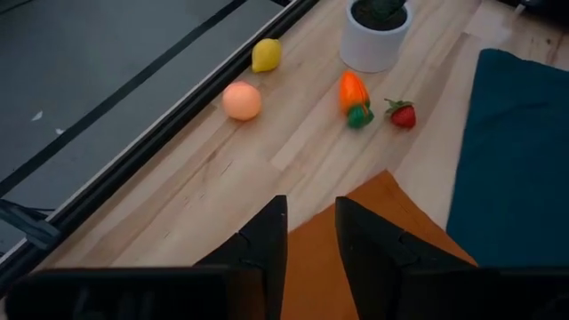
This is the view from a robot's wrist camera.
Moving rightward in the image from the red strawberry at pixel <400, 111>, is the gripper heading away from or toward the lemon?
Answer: away from
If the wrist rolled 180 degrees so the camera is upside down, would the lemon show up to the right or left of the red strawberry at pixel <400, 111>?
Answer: right
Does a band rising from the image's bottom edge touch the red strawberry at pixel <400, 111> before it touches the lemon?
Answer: yes
